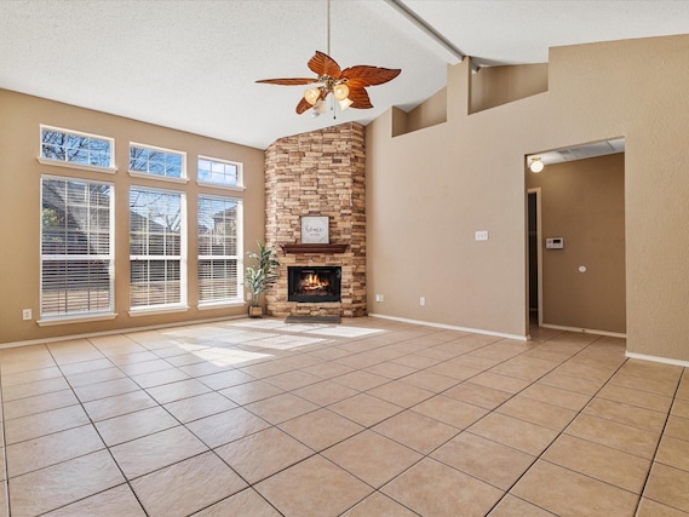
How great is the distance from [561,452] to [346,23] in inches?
171

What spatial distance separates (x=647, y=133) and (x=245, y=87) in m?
4.70

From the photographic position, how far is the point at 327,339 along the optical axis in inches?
193

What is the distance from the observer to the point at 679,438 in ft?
7.50

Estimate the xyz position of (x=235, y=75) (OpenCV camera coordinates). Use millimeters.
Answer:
(-1390, -2319, 4569)

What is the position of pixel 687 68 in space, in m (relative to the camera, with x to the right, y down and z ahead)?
(3.36, -1.87, 3.74)

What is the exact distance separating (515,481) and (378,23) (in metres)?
4.47

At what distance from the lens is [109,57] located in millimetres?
3878

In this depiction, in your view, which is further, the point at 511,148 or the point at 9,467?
the point at 511,148

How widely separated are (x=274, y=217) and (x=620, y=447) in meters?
5.72

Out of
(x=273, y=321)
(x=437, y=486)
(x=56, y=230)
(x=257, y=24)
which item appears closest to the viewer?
(x=437, y=486)

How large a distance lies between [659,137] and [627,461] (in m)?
3.42

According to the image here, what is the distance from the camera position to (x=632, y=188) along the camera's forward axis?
4.03m

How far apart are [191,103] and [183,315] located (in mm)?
3268

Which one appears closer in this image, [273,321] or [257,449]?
[257,449]

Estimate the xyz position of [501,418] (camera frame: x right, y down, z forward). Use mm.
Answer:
(1065, 1087, 2529)

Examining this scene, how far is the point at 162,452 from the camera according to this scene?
2027 mm

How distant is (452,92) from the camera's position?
5.45m

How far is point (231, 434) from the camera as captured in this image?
2.25 m

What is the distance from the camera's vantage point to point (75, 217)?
15.9ft

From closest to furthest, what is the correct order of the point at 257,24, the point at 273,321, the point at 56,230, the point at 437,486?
1. the point at 437,486
2. the point at 257,24
3. the point at 56,230
4. the point at 273,321

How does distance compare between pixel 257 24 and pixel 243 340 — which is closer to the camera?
pixel 257 24

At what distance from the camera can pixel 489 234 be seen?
5.12m
